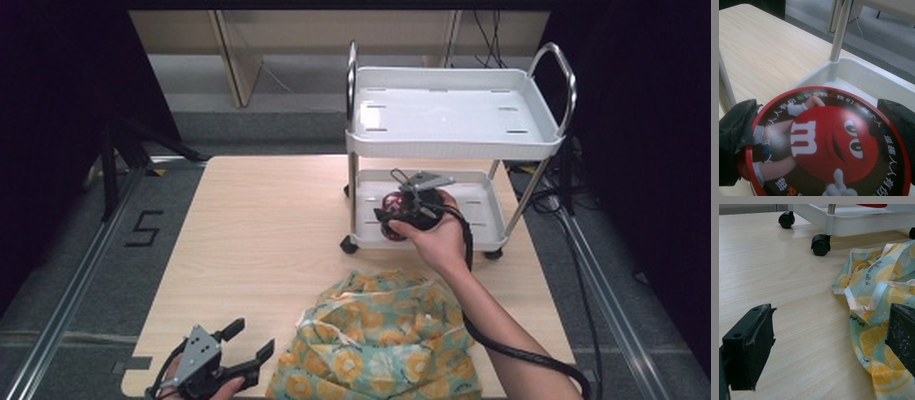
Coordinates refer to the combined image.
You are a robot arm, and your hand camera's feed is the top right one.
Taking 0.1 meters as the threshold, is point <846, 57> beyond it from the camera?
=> yes
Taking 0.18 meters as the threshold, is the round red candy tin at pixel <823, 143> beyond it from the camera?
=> no
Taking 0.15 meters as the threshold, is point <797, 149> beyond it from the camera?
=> no
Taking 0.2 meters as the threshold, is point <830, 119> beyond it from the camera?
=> no
